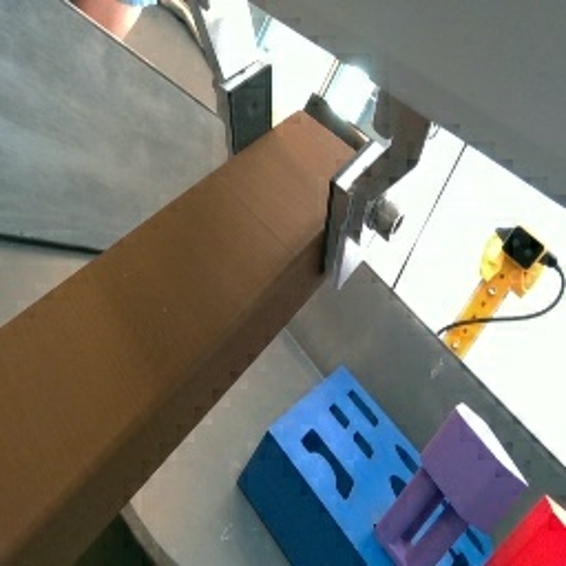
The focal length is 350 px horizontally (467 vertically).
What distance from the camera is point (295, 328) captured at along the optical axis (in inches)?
22.83

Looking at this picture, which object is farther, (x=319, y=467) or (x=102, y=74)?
(x=102, y=74)

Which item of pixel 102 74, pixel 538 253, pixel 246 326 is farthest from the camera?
pixel 538 253

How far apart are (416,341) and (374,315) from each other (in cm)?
6.8

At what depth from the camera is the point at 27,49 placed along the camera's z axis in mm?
336

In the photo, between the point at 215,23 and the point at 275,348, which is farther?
the point at 275,348

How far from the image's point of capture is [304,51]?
244.9cm

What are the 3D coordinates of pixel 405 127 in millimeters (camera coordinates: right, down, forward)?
(36, -33, 96)

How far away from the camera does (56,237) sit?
341mm

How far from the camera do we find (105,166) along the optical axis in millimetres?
396

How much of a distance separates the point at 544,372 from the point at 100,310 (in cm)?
128.0

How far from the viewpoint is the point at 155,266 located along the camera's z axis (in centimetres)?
10.5

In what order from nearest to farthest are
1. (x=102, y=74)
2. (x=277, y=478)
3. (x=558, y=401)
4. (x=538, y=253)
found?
(x=277, y=478)
(x=102, y=74)
(x=538, y=253)
(x=558, y=401)

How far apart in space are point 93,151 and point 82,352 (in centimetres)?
35.7

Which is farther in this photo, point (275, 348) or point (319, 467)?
point (275, 348)

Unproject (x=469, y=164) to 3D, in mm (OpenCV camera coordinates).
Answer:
(554, -255, 982)

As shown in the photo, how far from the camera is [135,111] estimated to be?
44.4cm

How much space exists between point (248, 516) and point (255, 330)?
0.21m

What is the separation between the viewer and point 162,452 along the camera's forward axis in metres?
0.10

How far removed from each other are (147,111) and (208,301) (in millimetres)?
428

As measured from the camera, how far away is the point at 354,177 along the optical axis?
0.10m

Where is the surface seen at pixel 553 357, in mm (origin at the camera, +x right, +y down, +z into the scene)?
(840, 169, 1035)

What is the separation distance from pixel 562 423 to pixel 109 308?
129.5 cm
